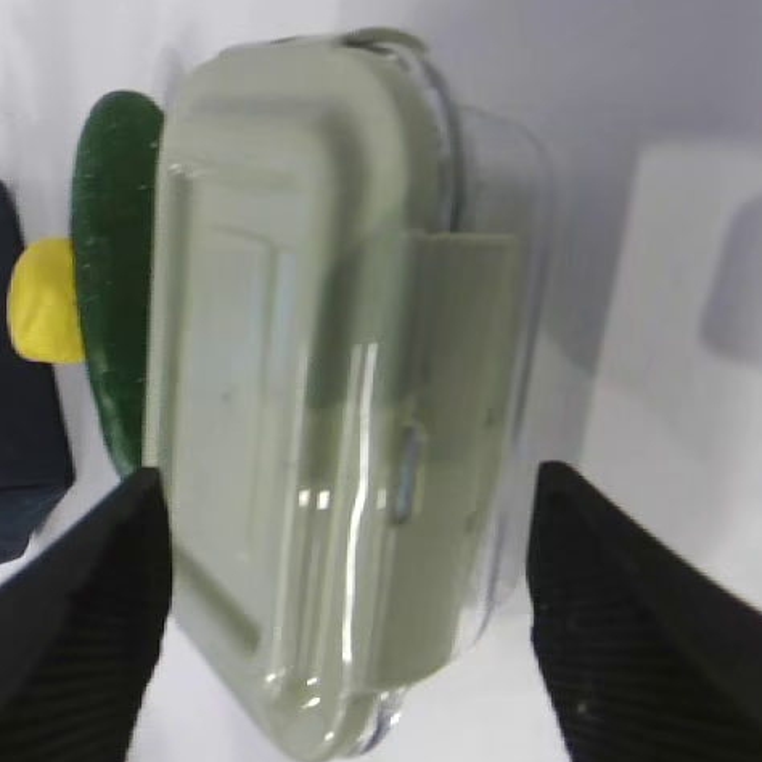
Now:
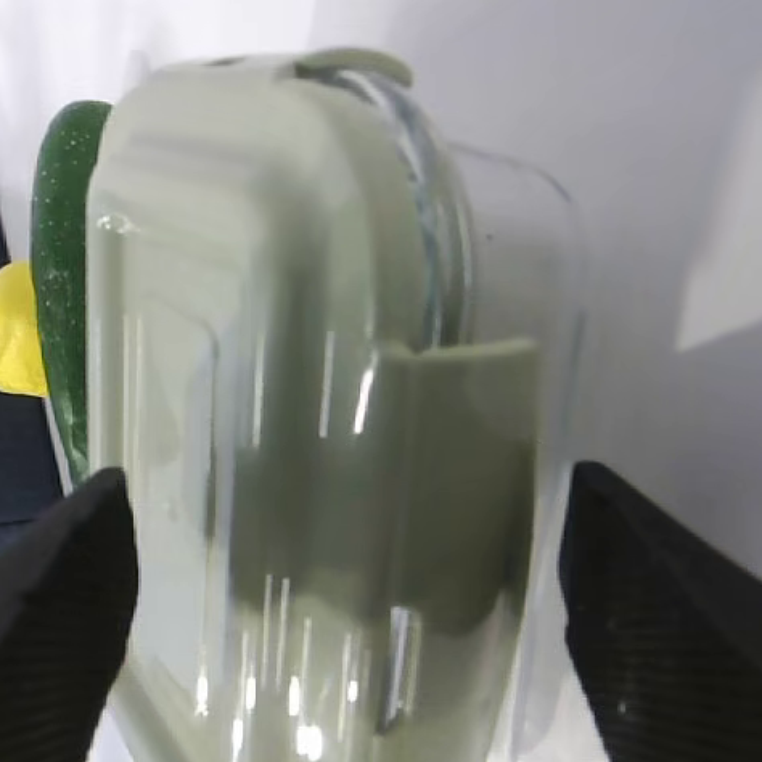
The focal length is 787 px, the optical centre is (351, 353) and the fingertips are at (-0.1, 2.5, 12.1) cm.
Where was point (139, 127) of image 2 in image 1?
[210, 93]
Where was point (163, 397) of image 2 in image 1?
[223, 303]
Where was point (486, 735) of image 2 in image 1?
[472, 547]
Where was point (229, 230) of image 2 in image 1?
[292, 162]
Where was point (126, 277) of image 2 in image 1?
[194, 211]
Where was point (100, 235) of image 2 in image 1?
[171, 179]
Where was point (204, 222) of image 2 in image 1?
[272, 157]
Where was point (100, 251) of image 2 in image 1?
[171, 192]
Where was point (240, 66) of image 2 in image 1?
[297, 42]
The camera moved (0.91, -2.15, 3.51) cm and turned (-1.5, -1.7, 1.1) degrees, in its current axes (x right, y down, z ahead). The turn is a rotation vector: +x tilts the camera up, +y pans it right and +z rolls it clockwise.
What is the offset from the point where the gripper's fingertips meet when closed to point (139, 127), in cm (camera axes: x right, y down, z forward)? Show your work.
In image 1: (210, 93)
Lens distortion: small
With the camera's turn undone = (210, 93) rotated by (1.5, 1.7, -1.1) degrees = (228, 74)
Parallax in x = 228 − 139 = 89 px
Pixels from centre = 228 − 351 = -123 px
Depth = (focal length × move right − pixels from centre × move ahead) / parallax = (787 × 0.91 − (-123) × 3.51) / 89 = (716.17 − (-431.73)) / 89 = 1147.9 / 89 = 12.9 cm
Right of the camera = (x − centre x) × depth / focal length = (139 − 351) × 12.9 / 787 = -3.5 cm
Down from the camera = (y − centre y) × depth / focal length = (127 − 353) × 12.9 / 787 = -3.7 cm
From the fingertips = (right, down, depth) − fingertips = (-3.5, -3.7, 12.9) − (-0.1, 2.5, 12.1) = (-3.4, -6.2, 0.8) cm
Would closing now pinch that exact spot? no
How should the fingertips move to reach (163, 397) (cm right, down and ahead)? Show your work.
In image 1: (223, 303)
Lens distortion: small
With the camera's turn undone = (223, 303) rotated by (1.5, 1.7, -1.1) degrees = (246, 285)
Parallax in y = 285 − 397 = -112 px
Pixels from centre = 285 − 353 = -68 px
Depth = (focal length × move down − pixels from centre × move ahead) / parallax = (787 × (-2.15) − (-68) × 3.51) / (-112) = (-1692.05 − (-238.68)) / (-112) = -1453.37 / (-112) = 13.0 cm
Right of the camera = (x − centre x) × depth / focal length = (163 − 351) × 13.0 / 787 = -3.1 cm
Down from the camera = (y − centre y) × depth / focal length = (397 − 353) × 13.0 / 787 = 0.7 cm
From the fingertips = (right, down, depth) − fingertips = (-3.1, 0.7, 13.0) − (-0.1, 2.5, 12.1) = (-3.0, -1.8, 0.9) cm
Would closing now pinch that exact spot? no
